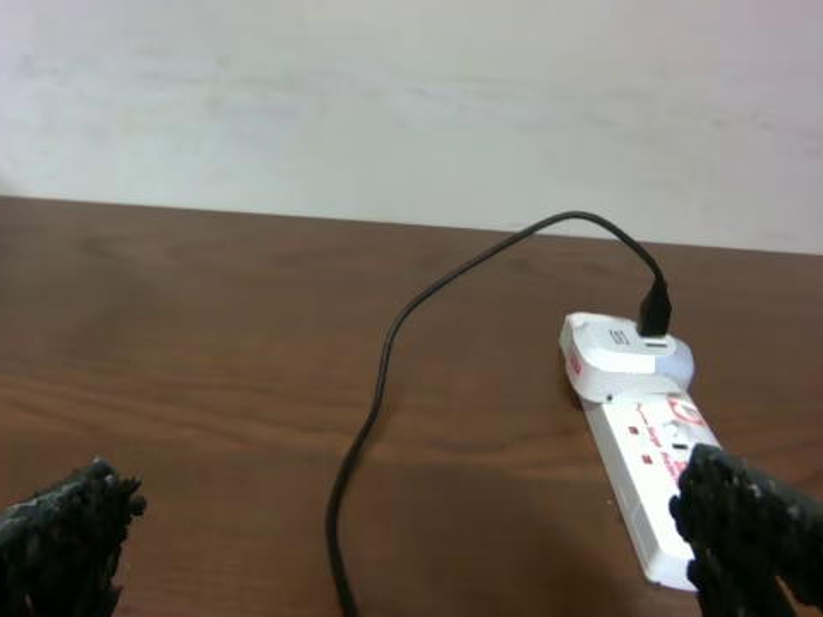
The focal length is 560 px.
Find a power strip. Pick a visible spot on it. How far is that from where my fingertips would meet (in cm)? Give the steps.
Where the fingertips would meet: at (384, 510), depth: about 9.5 cm
Power strip: at (648, 425), depth: about 31.3 cm
Forward = object depth - fingertip depth = 31.3 - 9.5 = 21.8 cm
Right of the fingertips: about 14.9 cm
Down from the fingertips: about 3.3 cm
Straight-line distance = sqrt(forward^2 + right^2 + down^2) = sqrt(21.8^2 + 14.9^2 + 3.3^2) = 26.6 cm
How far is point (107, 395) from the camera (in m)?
0.36
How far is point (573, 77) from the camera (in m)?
0.53
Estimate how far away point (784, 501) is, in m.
0.07
